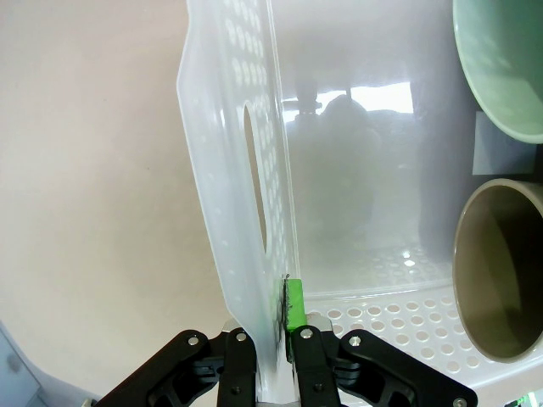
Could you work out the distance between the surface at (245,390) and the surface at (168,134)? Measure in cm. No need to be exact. Best guess: 14 cm.
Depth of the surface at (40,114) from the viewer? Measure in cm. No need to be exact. The camera is 17 cm from the surface at (40,114).
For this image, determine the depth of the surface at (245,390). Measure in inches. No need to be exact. 3 in or so.
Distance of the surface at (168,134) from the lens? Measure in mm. Maybe 168 mm.
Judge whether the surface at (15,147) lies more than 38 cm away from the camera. Nope
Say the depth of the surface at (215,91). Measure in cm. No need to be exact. The depth is 7 cm.
